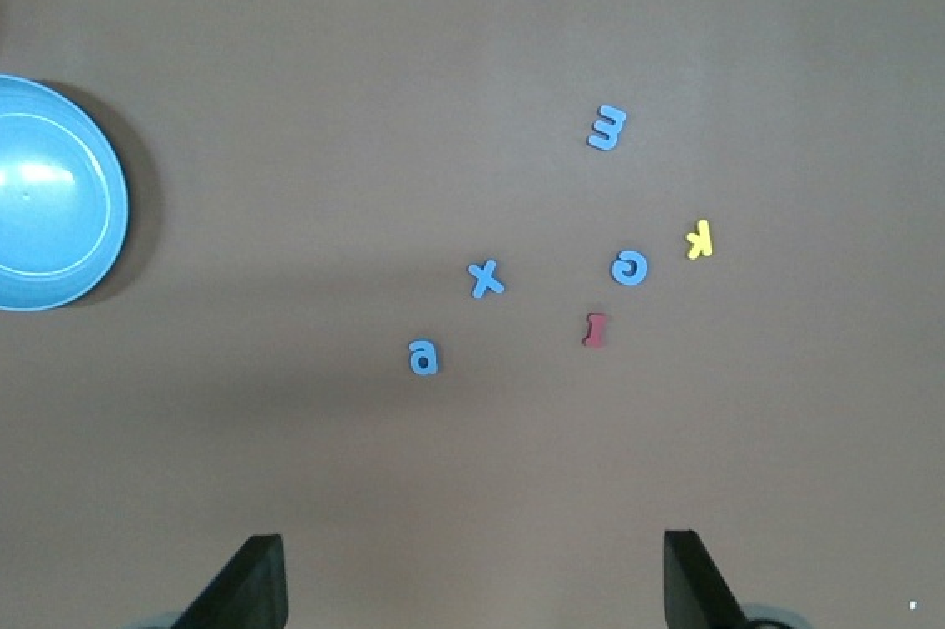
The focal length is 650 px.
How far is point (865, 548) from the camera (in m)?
0.658
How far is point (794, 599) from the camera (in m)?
0.667
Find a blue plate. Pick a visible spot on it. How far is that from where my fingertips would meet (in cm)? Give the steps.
Where the fingertips would meet: at (475, 541), depth ≈ 16.4 cm
Blue plate: at (54, 183), depth ≈ 55.9 cm
Ahead = object depth − fingertip depth = 55.9 − 16.4 = 39.5 cm
Right of the fingertips ≈ -39.5 cm
Down from the fingertips ≈ -16.8 cm
Total distance = √(ahead² + right² + down²) = √(39.5² + (-39.5)² + (-16.8)²) = 58.3 cm
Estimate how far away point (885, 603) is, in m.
0.671
